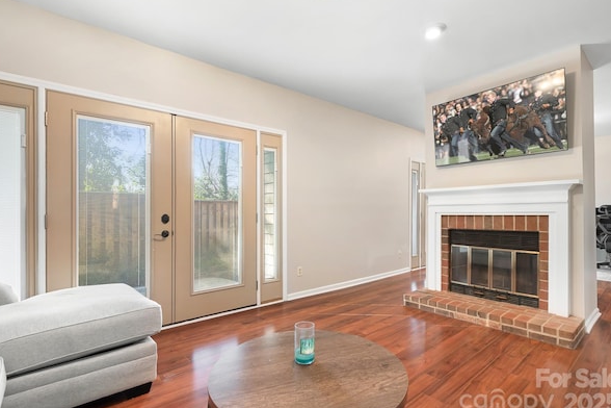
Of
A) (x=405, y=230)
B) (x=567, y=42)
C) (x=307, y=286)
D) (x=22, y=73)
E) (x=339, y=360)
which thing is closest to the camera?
(x=339, y=360)

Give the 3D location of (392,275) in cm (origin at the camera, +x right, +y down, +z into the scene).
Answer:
(147, 121, 529)

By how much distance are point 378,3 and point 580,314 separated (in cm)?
322

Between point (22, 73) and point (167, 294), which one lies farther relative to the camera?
point (167, 294)

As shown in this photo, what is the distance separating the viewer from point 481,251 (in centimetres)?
353

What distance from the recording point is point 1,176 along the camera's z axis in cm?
227

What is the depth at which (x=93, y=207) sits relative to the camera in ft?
8.72

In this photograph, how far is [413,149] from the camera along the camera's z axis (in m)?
5.82

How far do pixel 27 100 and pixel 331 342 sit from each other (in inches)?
108

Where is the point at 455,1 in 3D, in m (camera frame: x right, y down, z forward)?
(1.09, -1.47, 2.28)

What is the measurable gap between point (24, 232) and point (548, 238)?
14.5ft

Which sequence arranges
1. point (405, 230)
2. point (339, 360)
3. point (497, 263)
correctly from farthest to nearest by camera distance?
point (405, 230), point (497, 263), point (339, 360)

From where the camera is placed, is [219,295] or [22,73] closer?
[22,73]

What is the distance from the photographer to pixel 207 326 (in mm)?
3064

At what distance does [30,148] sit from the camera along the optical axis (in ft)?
7.74

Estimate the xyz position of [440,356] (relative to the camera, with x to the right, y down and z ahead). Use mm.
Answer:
(1033, 1168, 2380)

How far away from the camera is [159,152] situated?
2982 mm

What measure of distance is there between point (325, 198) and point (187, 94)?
2.16 m

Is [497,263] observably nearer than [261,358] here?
No

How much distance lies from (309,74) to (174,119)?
5.01 ft

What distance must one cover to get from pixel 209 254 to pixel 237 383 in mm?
2218

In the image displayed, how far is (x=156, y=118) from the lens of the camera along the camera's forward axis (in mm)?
2969

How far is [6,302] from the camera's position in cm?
190
